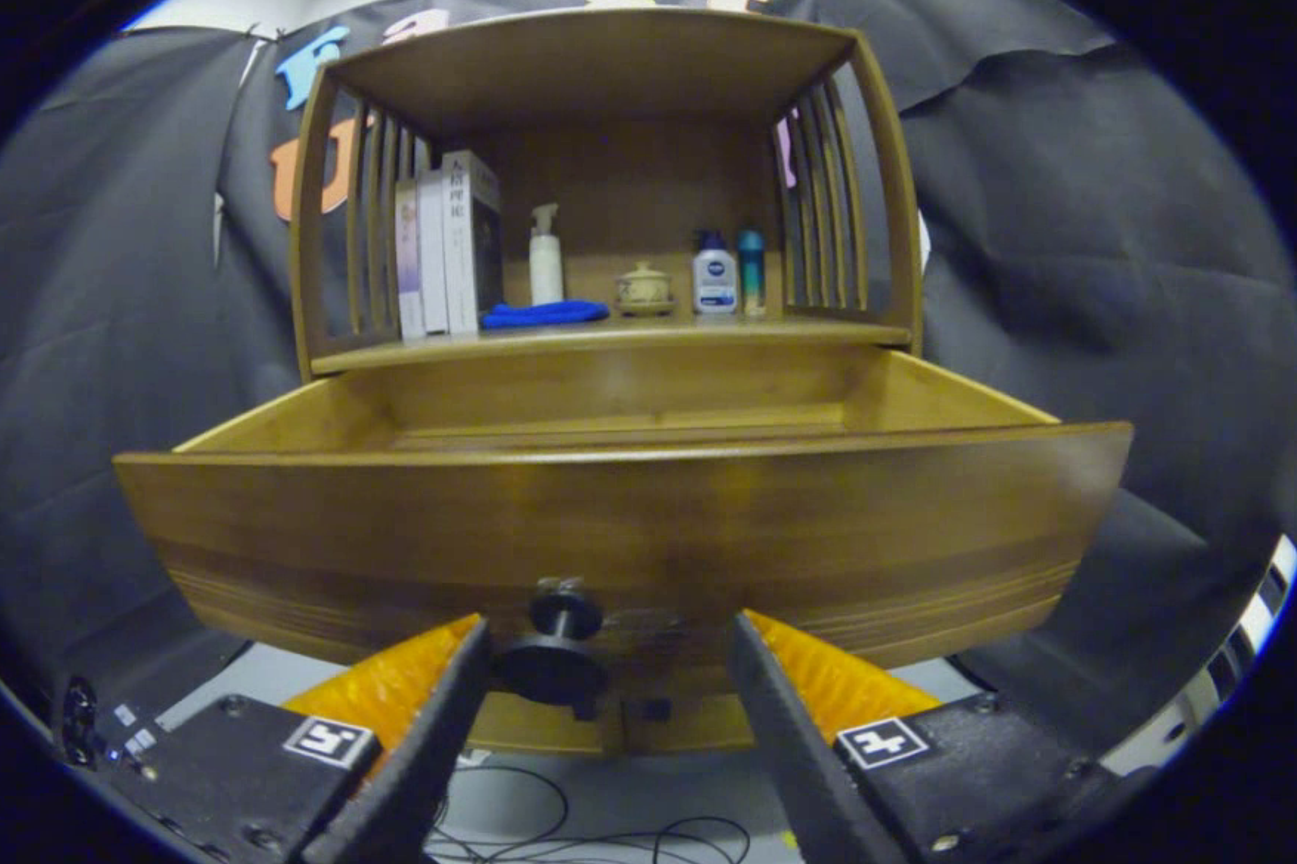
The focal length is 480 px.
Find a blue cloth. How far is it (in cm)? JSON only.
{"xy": [558, 312], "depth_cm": 55.0}
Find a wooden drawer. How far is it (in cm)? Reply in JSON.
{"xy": [808, 483], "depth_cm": 14.6}
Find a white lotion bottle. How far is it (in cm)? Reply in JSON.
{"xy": [544, 246], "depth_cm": 61.3}
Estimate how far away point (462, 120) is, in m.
0.51
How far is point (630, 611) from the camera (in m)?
0.17
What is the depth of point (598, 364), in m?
0.45
